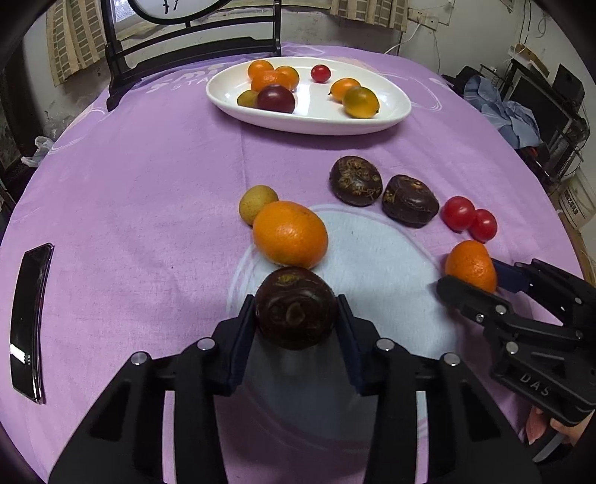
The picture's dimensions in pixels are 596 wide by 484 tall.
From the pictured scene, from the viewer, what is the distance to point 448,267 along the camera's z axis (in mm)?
125

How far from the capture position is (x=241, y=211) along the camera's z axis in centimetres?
14.6

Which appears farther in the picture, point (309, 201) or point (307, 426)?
point (309, 201)

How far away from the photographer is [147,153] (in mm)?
191

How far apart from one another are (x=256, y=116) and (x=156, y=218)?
0.389 feet

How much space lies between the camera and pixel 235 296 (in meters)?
0.13

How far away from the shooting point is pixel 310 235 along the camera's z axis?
11.7 centimetres

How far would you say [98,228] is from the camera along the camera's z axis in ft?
0.47

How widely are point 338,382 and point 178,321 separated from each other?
0.10 m

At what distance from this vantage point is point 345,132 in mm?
186

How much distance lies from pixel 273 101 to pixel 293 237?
0.486 feet

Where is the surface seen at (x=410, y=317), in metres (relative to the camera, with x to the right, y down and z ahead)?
(0.073, 0.046, 0.127)

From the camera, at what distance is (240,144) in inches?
7.73

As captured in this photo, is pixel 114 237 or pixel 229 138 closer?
pixel 114 237

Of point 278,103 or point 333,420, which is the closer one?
point 333,420

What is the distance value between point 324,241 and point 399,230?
0.07 m

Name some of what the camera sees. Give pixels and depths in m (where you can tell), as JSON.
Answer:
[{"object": "dark brown water chestnut", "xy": [296, 307]}, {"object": "white oval plate", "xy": [387, 121], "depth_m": 0.177}, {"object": "black phone", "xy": [30, 322]}, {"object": "small yellow fruit", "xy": [257, 204]}]

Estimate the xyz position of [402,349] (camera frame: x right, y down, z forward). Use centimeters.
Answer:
(4.0, 3.9, 7.1)
